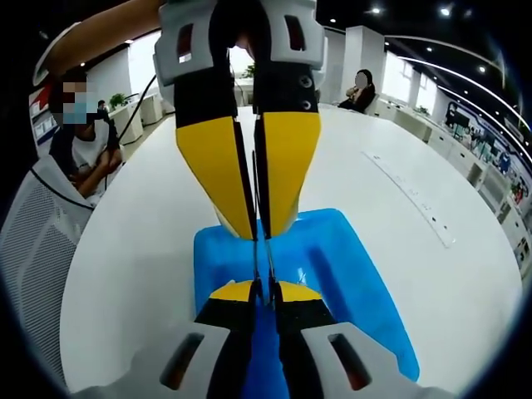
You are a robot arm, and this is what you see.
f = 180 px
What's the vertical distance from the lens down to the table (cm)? 15.6 cm
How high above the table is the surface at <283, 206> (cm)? 10.9 cm
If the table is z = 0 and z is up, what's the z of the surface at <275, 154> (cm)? 12.7 cm
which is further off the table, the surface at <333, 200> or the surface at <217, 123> the surface at <217, 123>
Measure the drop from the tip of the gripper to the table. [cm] 2.5 cm
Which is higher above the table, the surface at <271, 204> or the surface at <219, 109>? the surface at <219, 109>
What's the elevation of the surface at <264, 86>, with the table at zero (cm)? 15.0 cm
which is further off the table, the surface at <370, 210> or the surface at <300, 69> the surface at <300, 69>
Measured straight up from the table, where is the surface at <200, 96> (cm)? 14.8 cm
